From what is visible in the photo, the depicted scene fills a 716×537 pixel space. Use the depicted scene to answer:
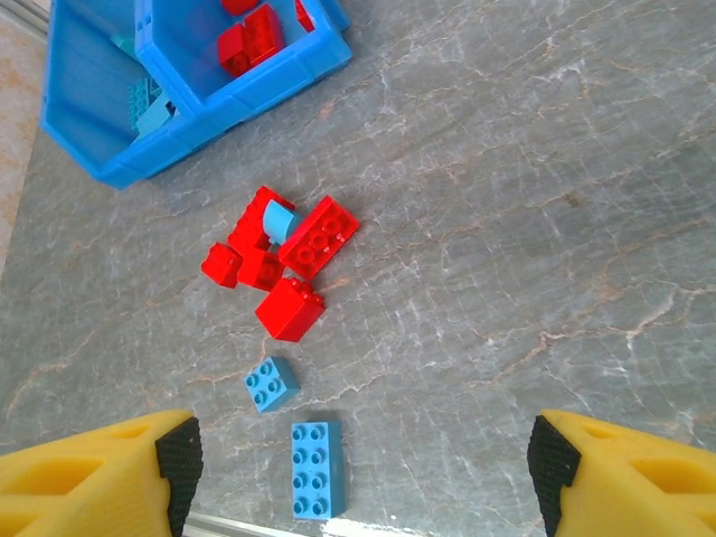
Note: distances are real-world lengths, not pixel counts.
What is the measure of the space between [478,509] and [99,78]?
1.894 feet

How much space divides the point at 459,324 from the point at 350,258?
105 millimetres

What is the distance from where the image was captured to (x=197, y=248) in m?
0.446

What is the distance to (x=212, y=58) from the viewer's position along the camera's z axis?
0.441 m

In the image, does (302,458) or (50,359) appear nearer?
(302,458)

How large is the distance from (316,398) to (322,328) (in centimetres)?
5.5

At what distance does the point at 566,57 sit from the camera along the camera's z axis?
316 mm

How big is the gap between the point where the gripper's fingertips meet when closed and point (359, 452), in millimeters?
244

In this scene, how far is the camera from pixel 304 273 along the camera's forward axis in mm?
355

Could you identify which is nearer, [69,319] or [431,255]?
[431,255]

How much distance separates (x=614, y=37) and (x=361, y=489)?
0.364 metres

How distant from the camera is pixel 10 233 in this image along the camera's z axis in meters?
0.706

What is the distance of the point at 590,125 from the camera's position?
29.7 centimetres

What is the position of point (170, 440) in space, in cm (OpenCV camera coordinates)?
(-3.5, 3.2, 8.0)

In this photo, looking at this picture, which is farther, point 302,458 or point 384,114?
point 384,114

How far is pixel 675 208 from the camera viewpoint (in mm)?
262

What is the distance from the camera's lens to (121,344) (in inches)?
18.32

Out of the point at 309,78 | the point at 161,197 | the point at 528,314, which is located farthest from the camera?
the point at 161,197

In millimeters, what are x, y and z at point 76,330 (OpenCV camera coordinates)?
(-336, 77, 509)

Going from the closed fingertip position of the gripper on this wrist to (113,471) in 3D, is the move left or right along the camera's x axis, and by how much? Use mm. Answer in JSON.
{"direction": "left", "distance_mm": 38}

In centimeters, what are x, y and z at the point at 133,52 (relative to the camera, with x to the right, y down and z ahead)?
(-28.2, -26.2, 53.3)

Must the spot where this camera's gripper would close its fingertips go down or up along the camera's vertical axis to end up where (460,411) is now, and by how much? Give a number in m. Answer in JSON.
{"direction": "down", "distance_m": 0.062}

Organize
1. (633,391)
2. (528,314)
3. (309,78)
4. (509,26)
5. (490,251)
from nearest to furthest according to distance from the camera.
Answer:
(633,391) → (528,314) → (490,251) → (509,26) → (309,78)

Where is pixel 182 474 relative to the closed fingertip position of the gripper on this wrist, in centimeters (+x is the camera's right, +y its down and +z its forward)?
(-3.6, 0.6, -0.8)

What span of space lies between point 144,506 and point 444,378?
250mm

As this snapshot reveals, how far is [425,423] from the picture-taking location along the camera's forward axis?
0.299m

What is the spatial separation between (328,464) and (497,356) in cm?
13.9
